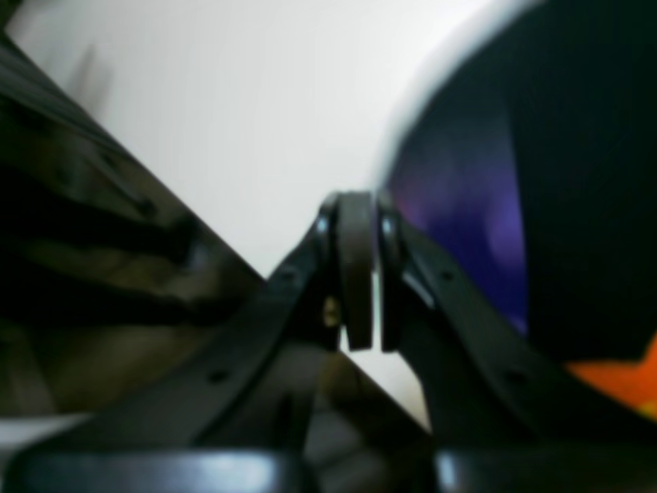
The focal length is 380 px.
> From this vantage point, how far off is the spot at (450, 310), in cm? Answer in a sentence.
From where the picture was taken, the spot at (450, 310) is about 6.8 cm away.
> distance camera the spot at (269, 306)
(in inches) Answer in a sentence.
The distance between the lens and the spot at (269, 306) is 3.0 in.
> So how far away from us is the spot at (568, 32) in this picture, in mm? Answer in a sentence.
The spot at (568, 32) appears at a camera distance of 158 mm.
